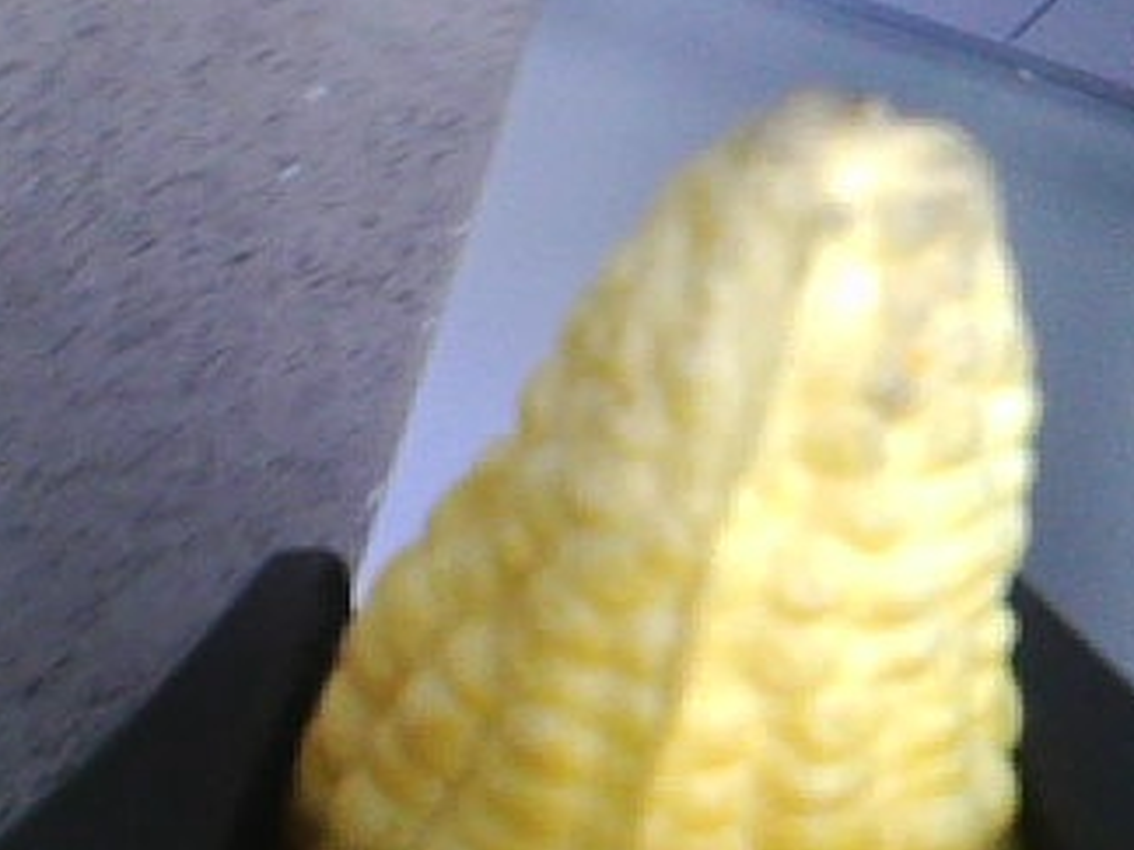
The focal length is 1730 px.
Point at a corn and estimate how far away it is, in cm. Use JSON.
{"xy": [649, 820], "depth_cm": 8.1}
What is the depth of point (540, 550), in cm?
8.6
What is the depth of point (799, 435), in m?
0.08
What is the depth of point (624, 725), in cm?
8.2
